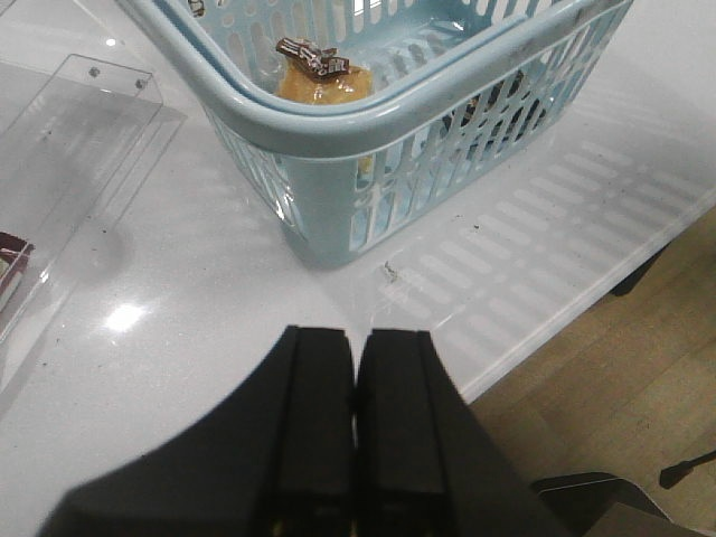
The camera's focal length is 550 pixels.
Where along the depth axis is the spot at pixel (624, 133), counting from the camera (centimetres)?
45.9
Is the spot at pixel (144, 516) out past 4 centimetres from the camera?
yes
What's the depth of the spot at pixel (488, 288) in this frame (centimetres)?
38.9
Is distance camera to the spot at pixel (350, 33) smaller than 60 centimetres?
yes
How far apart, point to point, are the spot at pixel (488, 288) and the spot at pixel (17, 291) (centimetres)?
33.1
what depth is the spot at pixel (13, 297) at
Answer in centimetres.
38.5
